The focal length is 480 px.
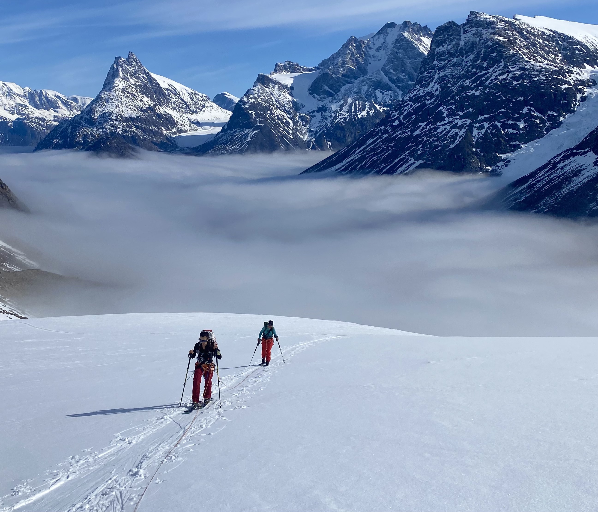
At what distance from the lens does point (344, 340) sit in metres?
29.2

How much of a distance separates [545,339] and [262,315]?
2675 cm

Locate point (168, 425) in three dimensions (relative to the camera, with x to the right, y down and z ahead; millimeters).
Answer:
(-3771, 4903, 13930)

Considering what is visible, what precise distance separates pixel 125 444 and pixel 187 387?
5.86 metres

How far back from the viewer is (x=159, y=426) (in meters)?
13.9

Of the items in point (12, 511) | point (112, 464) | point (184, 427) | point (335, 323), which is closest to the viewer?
point (12, 511)

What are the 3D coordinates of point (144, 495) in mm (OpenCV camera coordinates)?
(-3177, 4922, 9898)

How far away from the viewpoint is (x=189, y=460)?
444 inches

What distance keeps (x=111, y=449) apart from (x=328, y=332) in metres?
23.5

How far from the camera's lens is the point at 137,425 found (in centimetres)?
1396

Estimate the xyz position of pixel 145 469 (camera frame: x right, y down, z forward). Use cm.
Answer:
(-352, 489, 1103)

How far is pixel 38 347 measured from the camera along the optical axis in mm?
27047

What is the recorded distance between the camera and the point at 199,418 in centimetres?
1447

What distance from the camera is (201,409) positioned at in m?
15.3

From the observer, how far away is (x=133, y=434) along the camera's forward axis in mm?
13281

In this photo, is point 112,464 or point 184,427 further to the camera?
point 184,427

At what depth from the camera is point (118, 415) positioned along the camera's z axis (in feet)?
49.1

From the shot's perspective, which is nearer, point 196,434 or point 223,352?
point 196,434

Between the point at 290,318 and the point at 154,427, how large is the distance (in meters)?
31.9

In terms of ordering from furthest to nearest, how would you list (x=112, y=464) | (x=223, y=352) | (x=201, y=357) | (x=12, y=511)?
(x=223, y=352)
(x=201, y=357)
(x=112, y=464)
(x=12, y=511)

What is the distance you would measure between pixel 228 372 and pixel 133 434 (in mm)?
7769

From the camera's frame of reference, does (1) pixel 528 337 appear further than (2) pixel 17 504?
Yes

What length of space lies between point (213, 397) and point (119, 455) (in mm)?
5150
